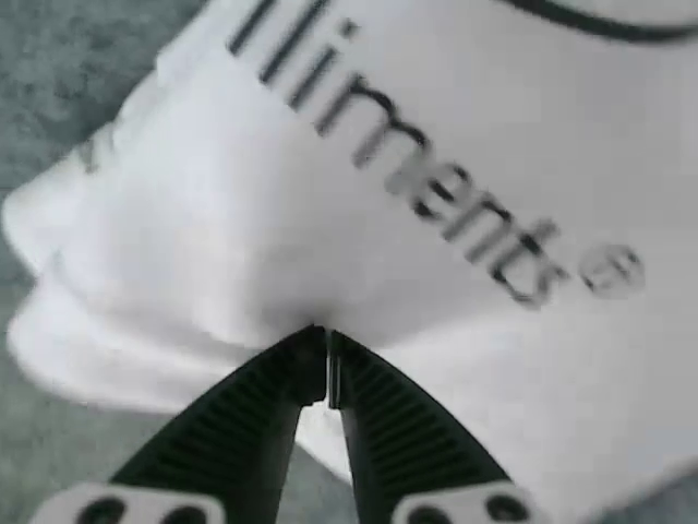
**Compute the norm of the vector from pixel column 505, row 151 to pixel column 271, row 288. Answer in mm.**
71 mm

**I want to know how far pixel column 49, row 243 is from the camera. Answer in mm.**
135 mm

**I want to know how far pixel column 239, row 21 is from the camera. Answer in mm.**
110 mm

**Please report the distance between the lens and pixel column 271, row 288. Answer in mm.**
135 mm

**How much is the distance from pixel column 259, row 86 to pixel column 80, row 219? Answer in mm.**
61 mm

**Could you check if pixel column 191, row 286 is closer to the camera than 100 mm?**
no

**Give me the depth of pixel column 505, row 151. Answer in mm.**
124 mm

